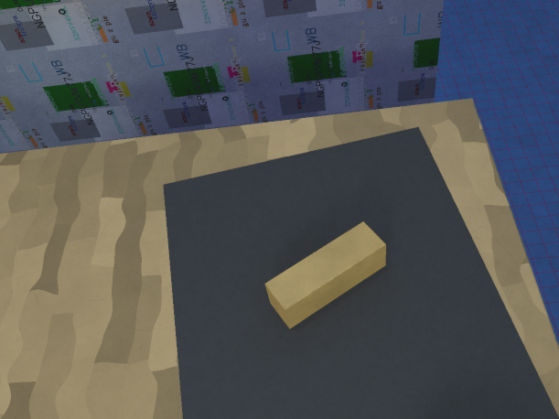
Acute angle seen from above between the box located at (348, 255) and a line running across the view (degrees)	33
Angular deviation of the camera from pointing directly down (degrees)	38
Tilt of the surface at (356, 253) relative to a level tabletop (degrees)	0
